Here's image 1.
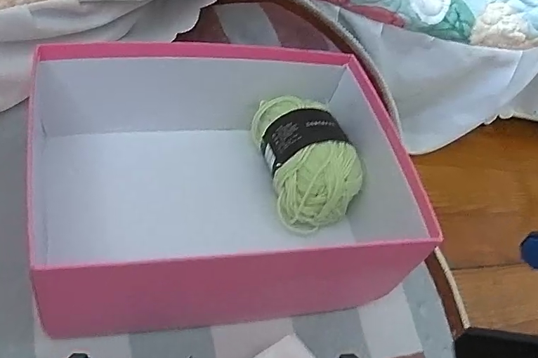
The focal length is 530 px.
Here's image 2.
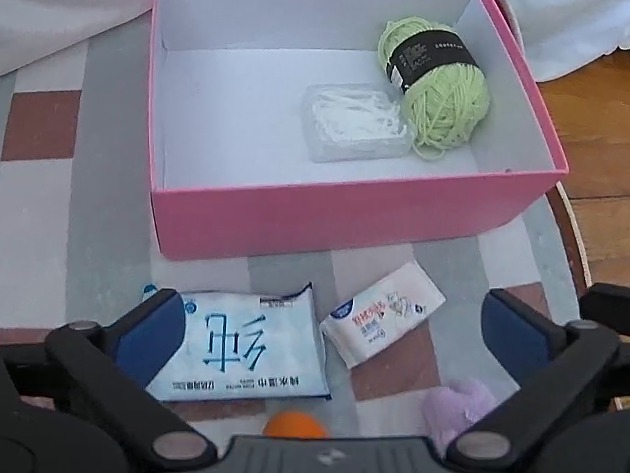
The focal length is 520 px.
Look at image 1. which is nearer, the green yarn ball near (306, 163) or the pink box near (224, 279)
Comparing the green yarn ball near (306, 163) with the pink box near (224, 279), the nearer to the camera is the pink box.
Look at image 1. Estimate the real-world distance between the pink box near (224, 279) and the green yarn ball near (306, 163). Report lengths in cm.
The green yarn ball near (306, 163) lies at a distance from the pink box near (224, 279) of about 15.0 cm.
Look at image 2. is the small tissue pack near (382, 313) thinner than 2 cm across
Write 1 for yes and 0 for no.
0
